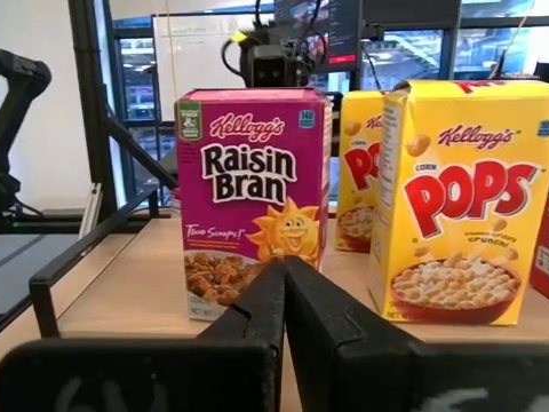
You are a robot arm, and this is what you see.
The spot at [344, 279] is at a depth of 267mm.
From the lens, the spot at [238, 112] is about 175mm away.
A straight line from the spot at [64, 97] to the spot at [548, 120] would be 3394mm long.
